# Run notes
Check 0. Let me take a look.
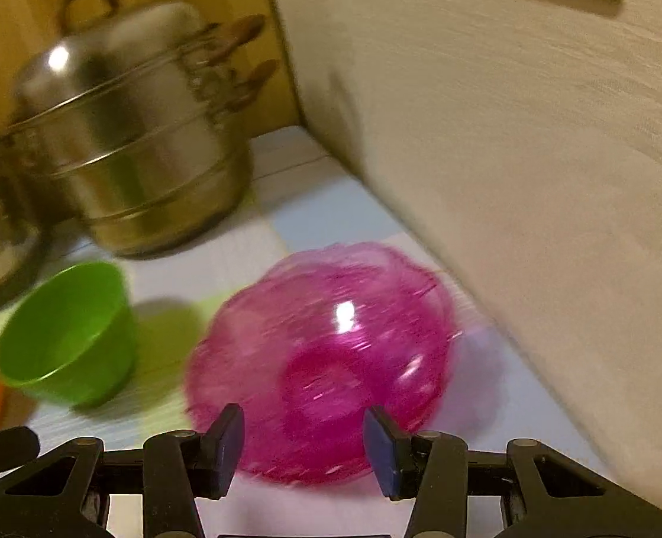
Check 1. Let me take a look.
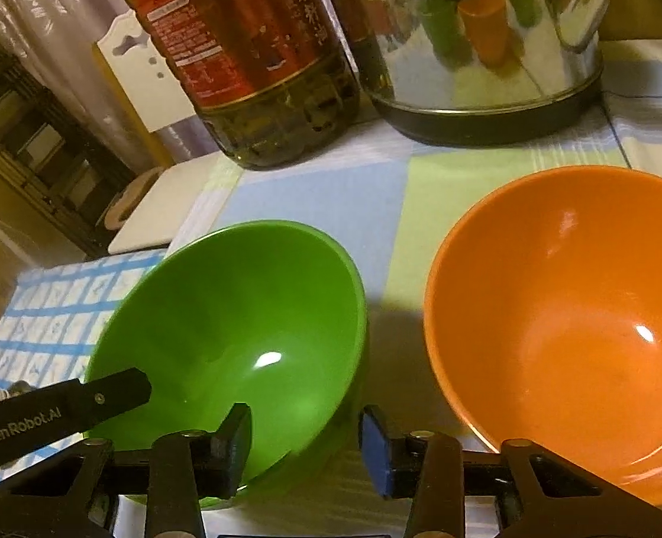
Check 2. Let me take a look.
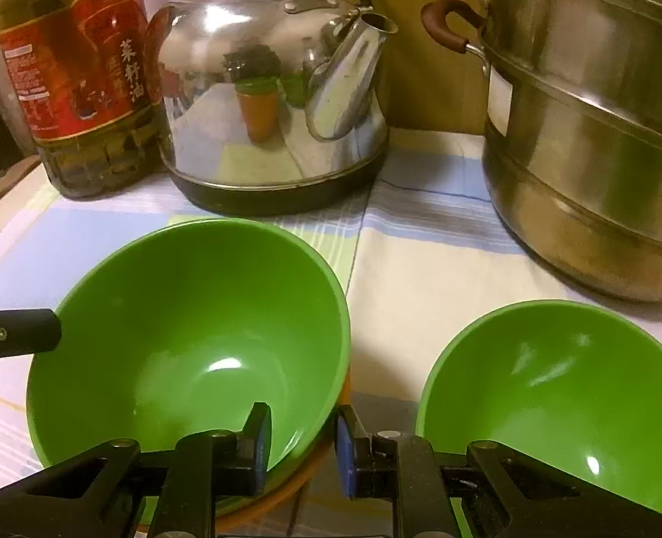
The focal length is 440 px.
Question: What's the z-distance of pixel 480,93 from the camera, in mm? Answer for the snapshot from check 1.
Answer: 302

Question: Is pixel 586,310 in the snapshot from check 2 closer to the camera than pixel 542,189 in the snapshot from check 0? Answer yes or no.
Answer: yes

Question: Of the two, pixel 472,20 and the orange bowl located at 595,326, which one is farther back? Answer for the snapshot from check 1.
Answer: pixel 472,20

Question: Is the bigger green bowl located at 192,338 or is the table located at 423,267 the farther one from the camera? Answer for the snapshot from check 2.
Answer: table

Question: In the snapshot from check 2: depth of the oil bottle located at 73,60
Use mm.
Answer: 328

